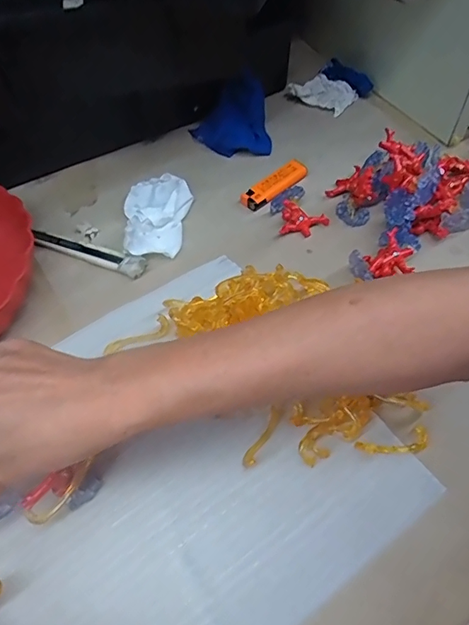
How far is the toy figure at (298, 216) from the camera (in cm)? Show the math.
Endpoints: (282, 191), (309, 236)
Actual size ~ 5.3 cm
Size in the image = sqrt((309 - 282)**2 + (236 - 191)**2) = 52 px
Focal length ~ 480 px
Depth = focal length * actual size / size in the image = 480 * 5.3 / 52 = 48.9 cm
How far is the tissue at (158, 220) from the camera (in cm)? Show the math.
Endpoints: (166, 172), (166, 256)
Actual size ~ 8.6 cm
Size in the image = 256 - 172 = 84 px
Depth = focal length * actual size / size in the image = 480 * 8.6 / 84 = 49.1 cm
